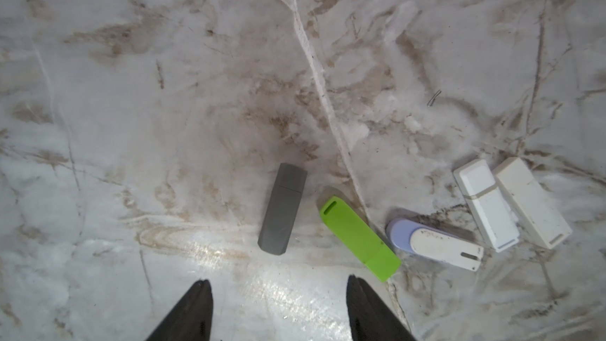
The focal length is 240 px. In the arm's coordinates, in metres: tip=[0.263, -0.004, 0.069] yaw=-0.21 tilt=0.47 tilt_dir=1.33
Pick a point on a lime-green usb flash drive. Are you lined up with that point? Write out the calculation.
Lime-green usb flash drive: pixel (341, 220)
Spot straight below the gripper: (279, 243)
Offset right in the image ≈ 0.038 m
Offset up in the image ≈ 0.014 m
Image right, in the arm's axes = (cos(yaw), sin(yaw)) = (cos(-0.21), sin(-0.21)) = (0.978, -0.208)
Image up, in the arm's axes = (-sin(yaw), cos(yaw)) = (0.208, 0.978)
Move = offset right × image right + offset up × image up = 0.038 × (0.978, -0.208) + 0.014 × (0.208, 0.978) = (0.040, 0.006) m
Goal = tip + move = (0.263, -0.004) + (0.040, 0.006) = (0.303, 0.002) m
Length of the move = √(0.040² + 0.006²) = 0.040 m
Lined up (within 0.02 m)? 0.040 ≥ 0.02, so no
